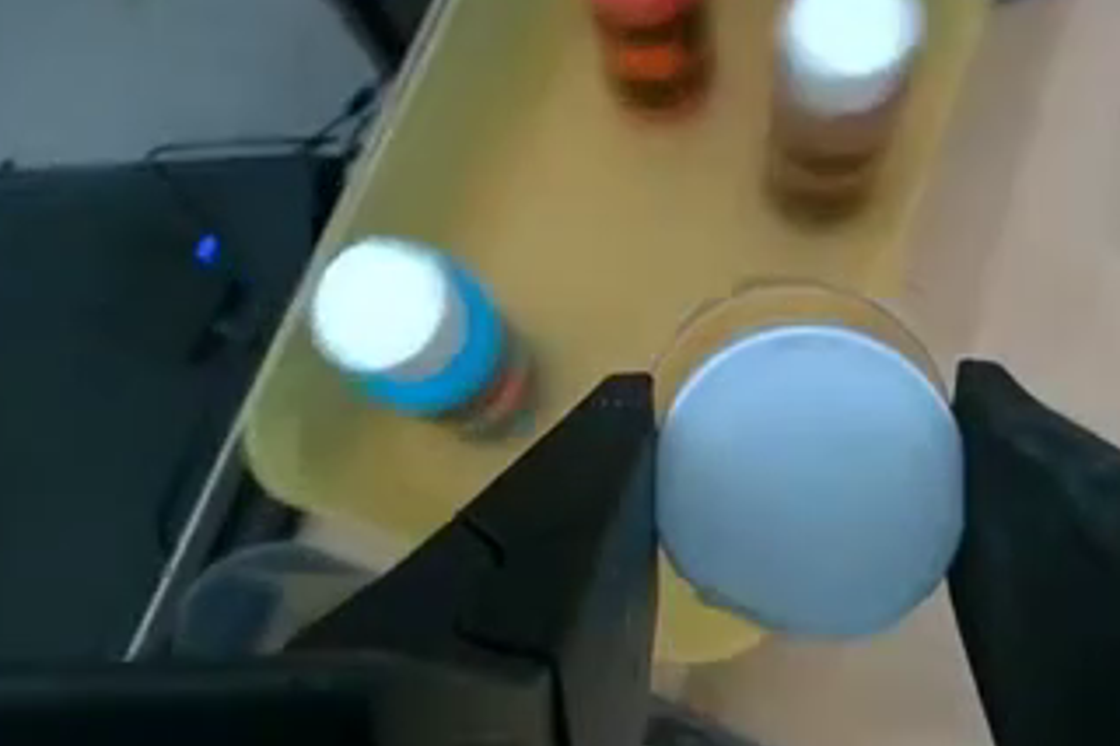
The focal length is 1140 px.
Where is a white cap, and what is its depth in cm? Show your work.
Position in the image: (813, 488)
Edges: (808, 323), (808, 635)
Span in the image = 635 - 323 = 312 px
True span: about 2.4 cm
Distance = focal length * true span / span in the image = 1140 * 2.4 / 312 = 8.8 cm
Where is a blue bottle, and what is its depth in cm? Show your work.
Position in the image: (400, 327)
Edges: (375, 397), (477, 281)
Span in the image = sqrt((477 - 375)^2 + (397 - 281)^2) = 154 px
True span: about 3.2 cm
Distance = focal length * true span / span in the image = 1140 * 3.2 / 154 = 23.7 cm
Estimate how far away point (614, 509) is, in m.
0.077
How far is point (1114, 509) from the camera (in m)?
0.074
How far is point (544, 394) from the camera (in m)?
0.316
